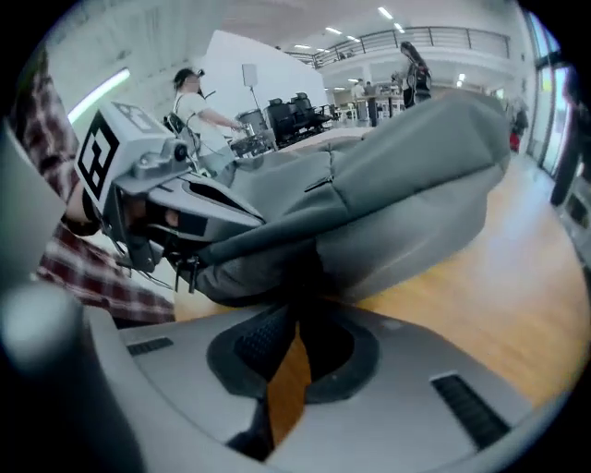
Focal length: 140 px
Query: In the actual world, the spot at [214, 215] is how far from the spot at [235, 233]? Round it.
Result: 1 in
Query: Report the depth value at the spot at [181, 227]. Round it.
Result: 4 in
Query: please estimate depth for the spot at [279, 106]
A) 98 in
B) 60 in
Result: A)
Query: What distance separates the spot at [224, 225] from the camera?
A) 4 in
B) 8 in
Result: A)
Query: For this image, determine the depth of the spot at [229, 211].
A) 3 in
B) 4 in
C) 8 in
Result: B)
